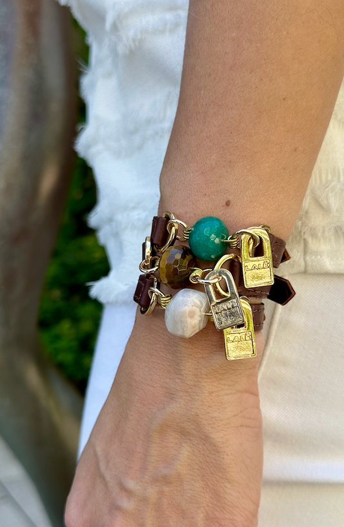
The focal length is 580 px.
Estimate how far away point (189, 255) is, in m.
0.260
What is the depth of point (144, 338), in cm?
27.5
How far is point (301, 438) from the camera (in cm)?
29.7
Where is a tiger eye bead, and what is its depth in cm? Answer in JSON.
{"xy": [176, 266], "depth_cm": 25.8}
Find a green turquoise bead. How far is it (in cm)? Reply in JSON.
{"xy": [208, 238], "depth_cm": 24.5}
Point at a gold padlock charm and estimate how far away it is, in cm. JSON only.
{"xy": [257, 263], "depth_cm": 25.0}
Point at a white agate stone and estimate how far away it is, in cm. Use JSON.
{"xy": [186, 313], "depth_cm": 24.3}
